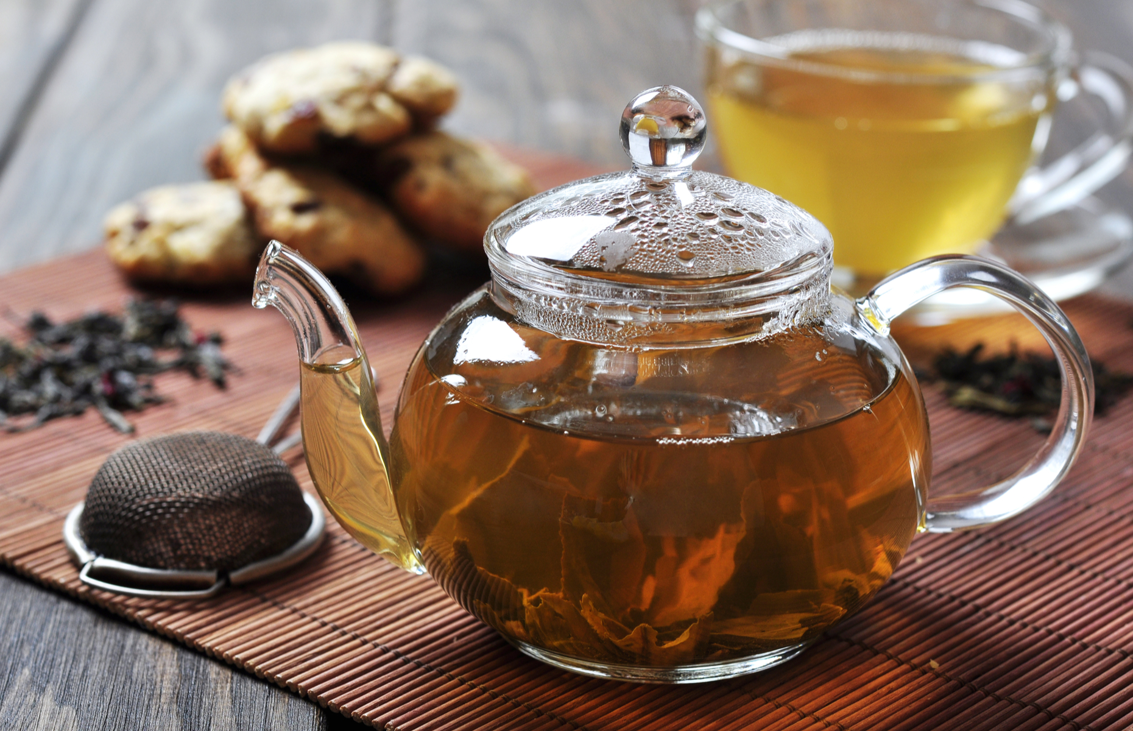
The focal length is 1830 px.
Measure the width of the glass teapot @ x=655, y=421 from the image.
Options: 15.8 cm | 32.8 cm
15.8 cm
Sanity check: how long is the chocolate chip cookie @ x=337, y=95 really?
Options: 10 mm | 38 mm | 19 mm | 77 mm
77 mm
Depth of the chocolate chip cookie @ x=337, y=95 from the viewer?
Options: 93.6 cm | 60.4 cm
60.4 cm
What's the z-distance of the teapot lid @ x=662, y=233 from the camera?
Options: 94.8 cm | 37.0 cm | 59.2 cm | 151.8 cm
37.0 cm
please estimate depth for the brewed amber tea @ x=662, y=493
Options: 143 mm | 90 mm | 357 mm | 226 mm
357 mm
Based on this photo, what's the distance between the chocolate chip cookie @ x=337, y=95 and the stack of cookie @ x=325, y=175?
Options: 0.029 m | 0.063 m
0.029 m
